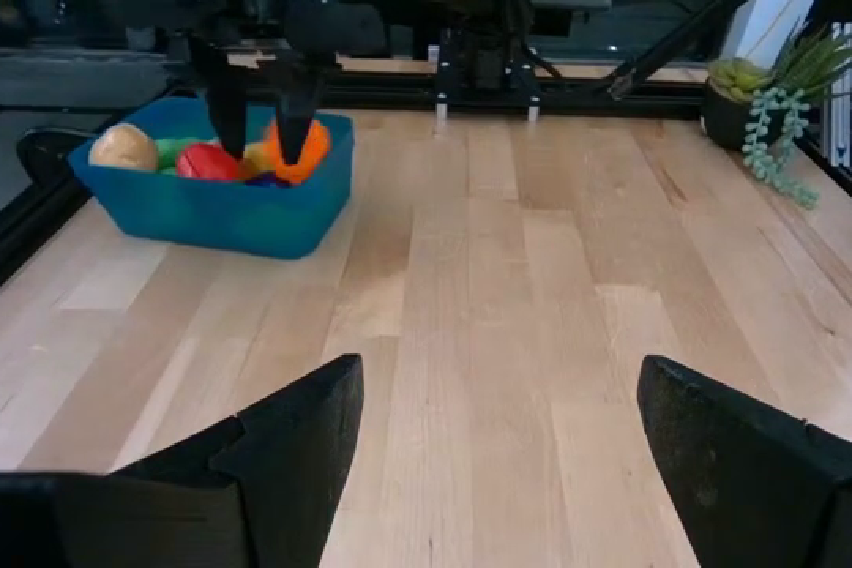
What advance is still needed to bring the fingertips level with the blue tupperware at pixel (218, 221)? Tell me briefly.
27.4 centimetres.
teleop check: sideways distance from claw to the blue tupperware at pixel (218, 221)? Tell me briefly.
I'd say 18.8 centimetres left.
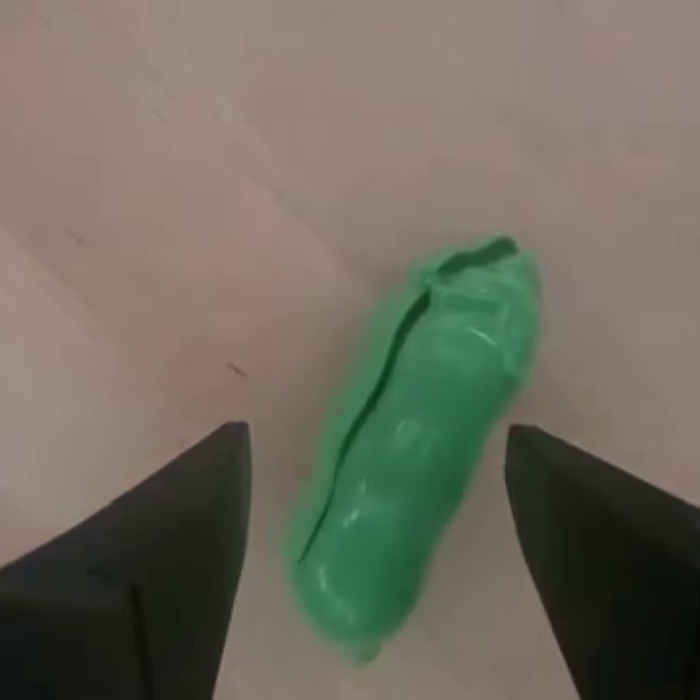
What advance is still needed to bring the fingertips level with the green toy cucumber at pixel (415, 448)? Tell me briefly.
1.1 centimetres.
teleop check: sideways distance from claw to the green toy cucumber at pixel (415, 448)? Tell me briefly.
I'd say 0.5 centimetres right.
